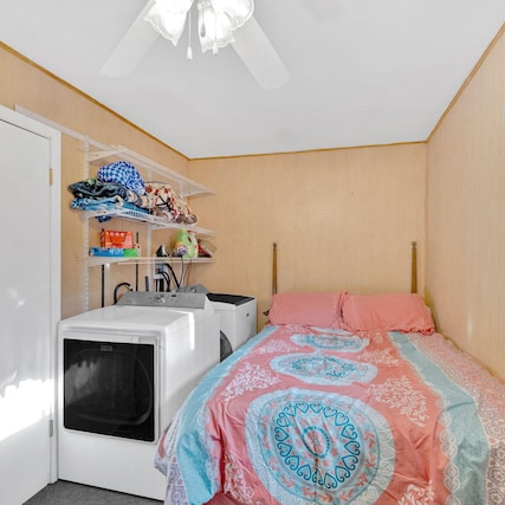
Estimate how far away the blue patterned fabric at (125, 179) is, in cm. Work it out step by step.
Endpoints: (97, 170), (145, 188)
True size ≈ 31.4 cm
Size in pixels = sqrt((145 - 97)^2 + (188 - 170)^2) = 51 px
Focal length ≈ 320 px
Distance from the camera = focal length * true size / size in pixels = 320 * 31.4 / 51 = 197.0 cm
